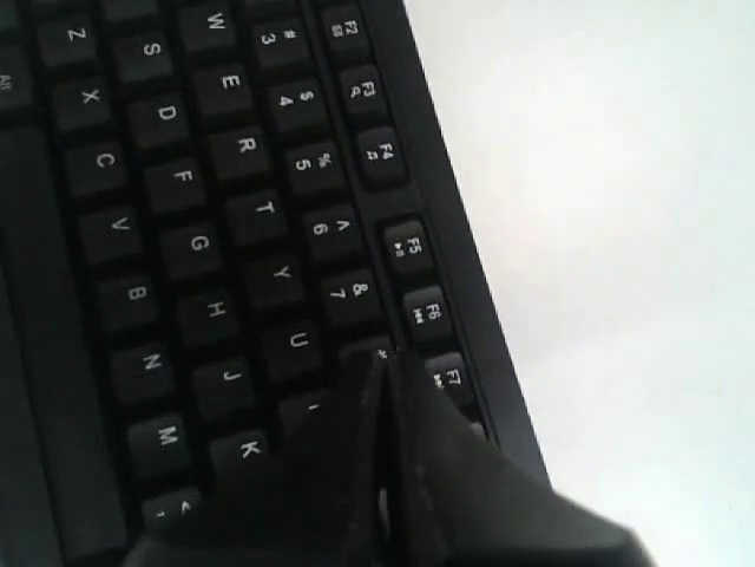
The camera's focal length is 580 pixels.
Q: how far r the fingers from the keyboard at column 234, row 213
[1] 7.1 centimetres
[2] 25.1 centimetres
[3] 16.5 centimetres
[4] 10.8 centimetres
A: [1] 7.1 centimetres
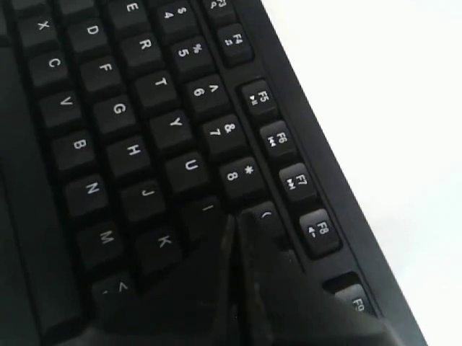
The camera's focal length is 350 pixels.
Q: how far r the fingers from the keyboard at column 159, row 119
[1] 6.1 centimetres
[2] 3.8 centimetres
A: [1] 6.1 centimetres
